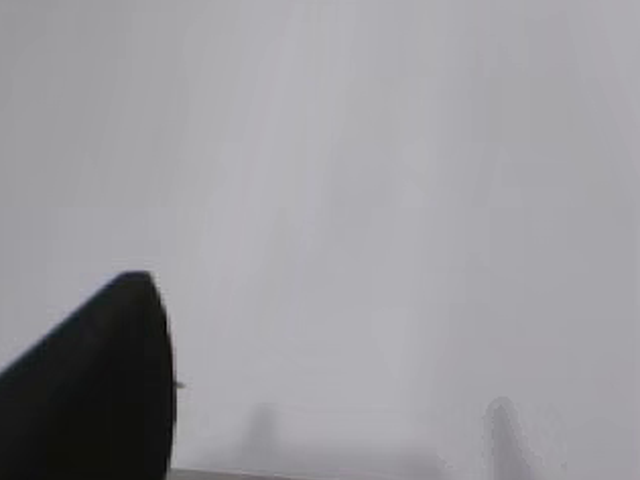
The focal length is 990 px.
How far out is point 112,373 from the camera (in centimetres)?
10.3

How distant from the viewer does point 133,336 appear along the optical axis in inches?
4.28

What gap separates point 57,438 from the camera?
9.2 cm

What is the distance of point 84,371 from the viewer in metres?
0.098

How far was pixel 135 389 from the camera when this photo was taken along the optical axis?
0.361ft
